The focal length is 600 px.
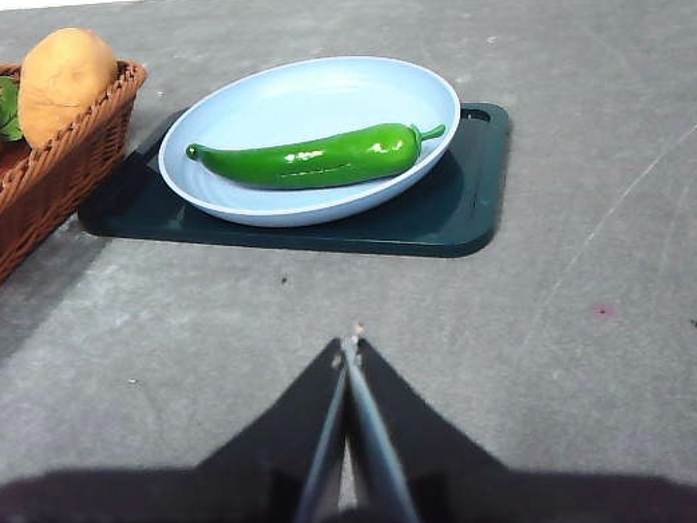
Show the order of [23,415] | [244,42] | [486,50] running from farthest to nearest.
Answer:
[244,42]
[486,50]
[23,415]

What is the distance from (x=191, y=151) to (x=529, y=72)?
268mm

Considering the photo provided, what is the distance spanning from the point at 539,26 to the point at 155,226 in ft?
1.270

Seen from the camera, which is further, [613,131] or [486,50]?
[486,50]

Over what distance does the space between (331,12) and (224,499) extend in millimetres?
664

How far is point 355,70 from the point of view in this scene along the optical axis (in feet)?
1.492

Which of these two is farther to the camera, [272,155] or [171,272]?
[272,155]

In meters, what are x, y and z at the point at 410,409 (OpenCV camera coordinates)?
(0.010, 0.023, 0.097)

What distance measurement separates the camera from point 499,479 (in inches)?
2.28

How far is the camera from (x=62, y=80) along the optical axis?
0.384m

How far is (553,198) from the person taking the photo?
0.345 metres

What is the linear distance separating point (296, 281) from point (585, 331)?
0.474ft

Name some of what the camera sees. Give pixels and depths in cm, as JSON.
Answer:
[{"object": "grey table", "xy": [605, 361], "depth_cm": 25.6}, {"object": "pepper", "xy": [312, 158], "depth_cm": 35.9}, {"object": "dark tray", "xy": [464, 205], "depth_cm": 34.3}, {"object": "tan potato", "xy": [63, 79], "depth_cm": 38.4}, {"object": "light-blue oval plate", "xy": [245, 106], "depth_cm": 45.2}]

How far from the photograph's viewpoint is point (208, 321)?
1.012ft

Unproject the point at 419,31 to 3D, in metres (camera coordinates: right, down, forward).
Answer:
(0.068, -0.222, 0.575)

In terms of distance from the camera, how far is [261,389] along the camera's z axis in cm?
27.1

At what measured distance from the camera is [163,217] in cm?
38.0

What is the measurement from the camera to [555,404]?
0.244 meters
